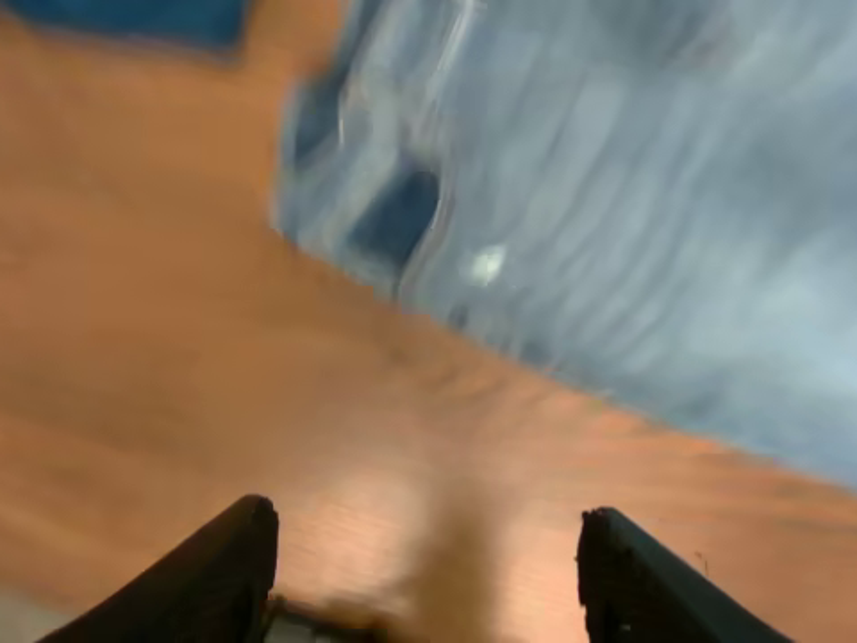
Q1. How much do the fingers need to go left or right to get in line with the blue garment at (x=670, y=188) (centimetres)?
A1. It comes to 14.1 centimeters to the right.

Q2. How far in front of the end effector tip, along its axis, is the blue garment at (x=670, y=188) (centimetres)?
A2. Approximately 27.3 centimeters.

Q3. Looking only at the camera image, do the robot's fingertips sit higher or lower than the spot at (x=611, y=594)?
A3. In the camera image, the robot's fingertips appear higher than the spot at (x=611, y=594).

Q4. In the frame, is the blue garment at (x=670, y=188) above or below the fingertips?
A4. The blue garment at (x=670, y=188) appears above the fingertips in the frame.

